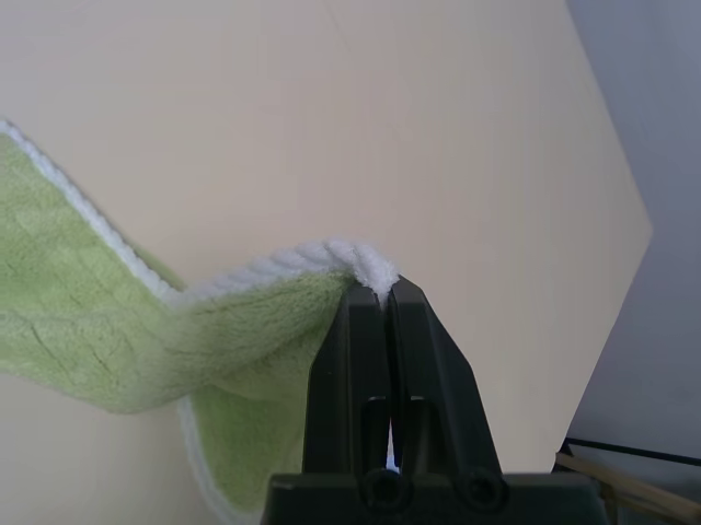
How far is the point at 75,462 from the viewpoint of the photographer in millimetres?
224

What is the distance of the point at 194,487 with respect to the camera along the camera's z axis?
10.13 inches

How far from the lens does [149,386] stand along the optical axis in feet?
0.700

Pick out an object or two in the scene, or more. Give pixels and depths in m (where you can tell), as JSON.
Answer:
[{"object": "green towel", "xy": [131, 317], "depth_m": 0.214}, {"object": "tan table", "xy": [329, 120]}]

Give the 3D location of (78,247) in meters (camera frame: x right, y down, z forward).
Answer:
(-0.136, -0.007, 0.218)

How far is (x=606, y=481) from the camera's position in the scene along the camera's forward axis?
1295mm

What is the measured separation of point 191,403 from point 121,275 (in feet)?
0.263

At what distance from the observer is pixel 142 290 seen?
22.3cm

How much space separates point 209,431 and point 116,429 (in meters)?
0.049

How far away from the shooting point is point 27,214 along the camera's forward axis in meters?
0.213

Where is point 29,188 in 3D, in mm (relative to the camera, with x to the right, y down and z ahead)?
(-160, -37, 216)

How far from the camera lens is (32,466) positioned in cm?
21.4

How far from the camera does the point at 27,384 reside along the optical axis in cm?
20.9

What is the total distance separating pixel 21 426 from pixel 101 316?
69 millimetres

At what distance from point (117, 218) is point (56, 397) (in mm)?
98
